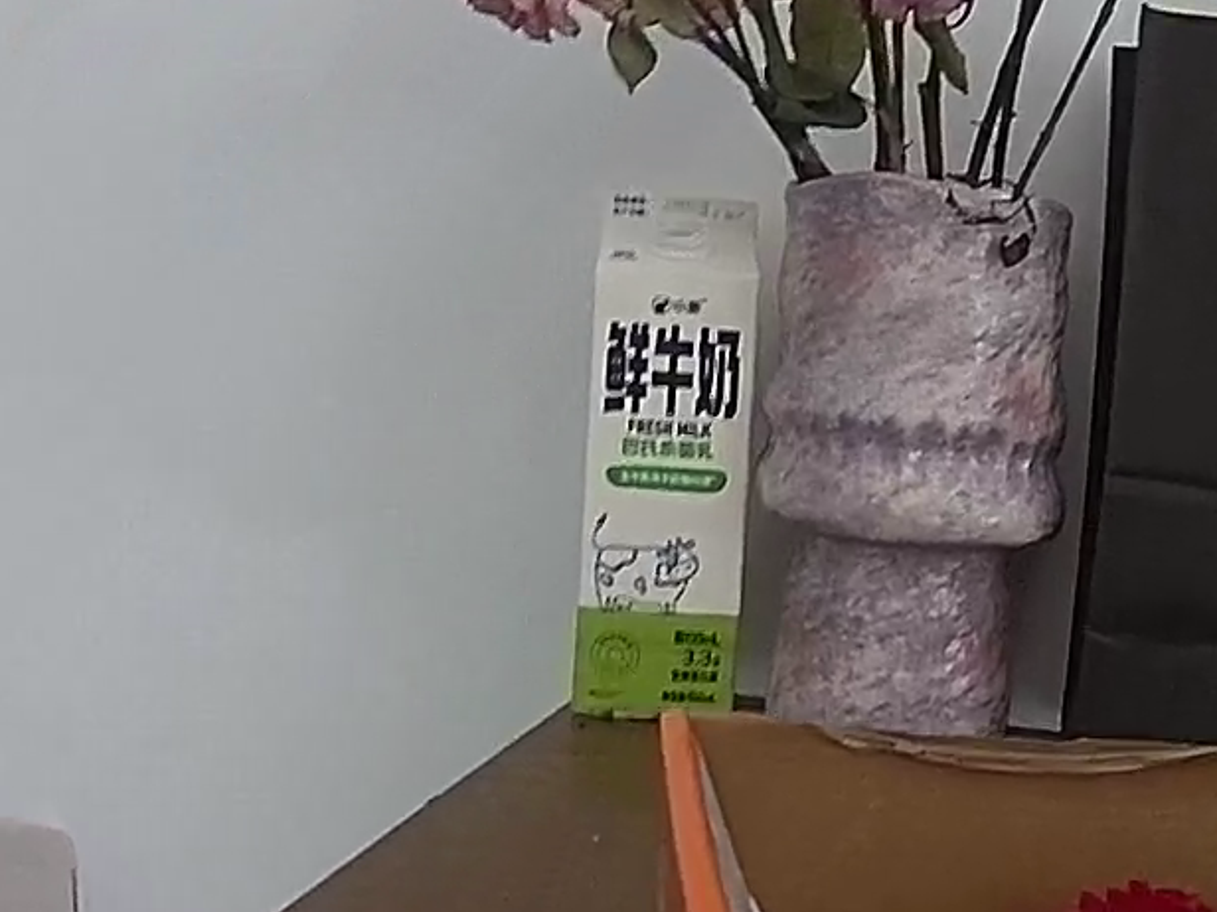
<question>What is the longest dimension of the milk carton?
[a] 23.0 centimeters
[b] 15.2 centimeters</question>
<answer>[a]</answer>
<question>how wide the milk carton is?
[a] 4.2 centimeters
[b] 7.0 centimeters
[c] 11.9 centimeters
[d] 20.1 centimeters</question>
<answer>[b]</answer>
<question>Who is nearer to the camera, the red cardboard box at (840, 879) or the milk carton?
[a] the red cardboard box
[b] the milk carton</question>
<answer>[a]</answer>
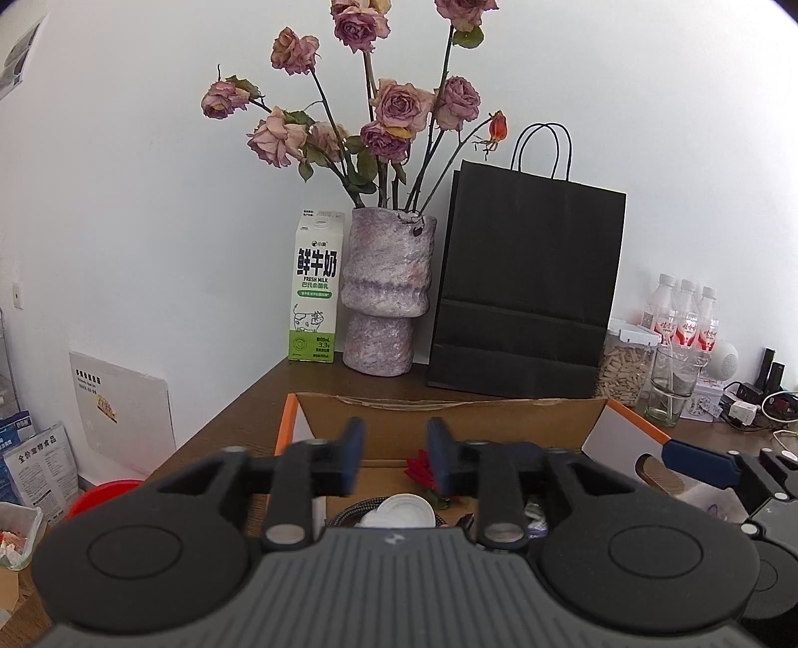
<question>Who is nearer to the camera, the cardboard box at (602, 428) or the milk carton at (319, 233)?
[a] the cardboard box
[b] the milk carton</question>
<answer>[a]</answer>
